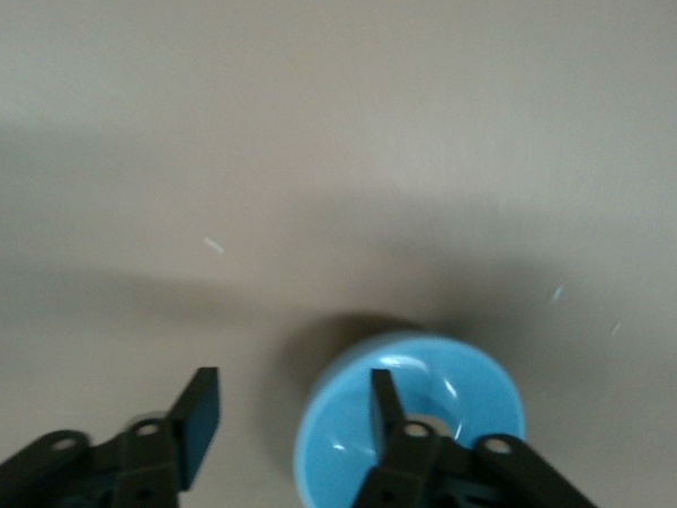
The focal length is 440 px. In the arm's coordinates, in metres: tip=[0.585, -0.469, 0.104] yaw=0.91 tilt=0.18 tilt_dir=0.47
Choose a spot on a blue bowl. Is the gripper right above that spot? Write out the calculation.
Blue bowl: at (453, 391)
Spot straight below the gripper: (275, 317)
Offset right in the picture ~ 0.103 m
Offset up in the picture ~ -0.044 m
Picture right, in the arm's axes = (cos(yaw), sin(yaw)) = (cos(0.91), sin(0.91)) = (0.614, 0.790)
Picture up, in the arm's axes = (-sin(yaw), cos(yaw)) = (-0.790, 0.614)
Move = offset right * picture right + offset up * picture up = 0.103 * (0.614, 0.790) + (-0.044) * (-0.790, 0.614) = (0.098, 0.054) m
Goal = tip + move = (0.585, -0.469) + (0.098, 0.054) = (0.683, -0.415) m
Distance to move = sqrt(0.098**2 + 0.054**2) = 0.112 m
Lined up (within 0.02 m)? 0.112 >= 0.02, so no
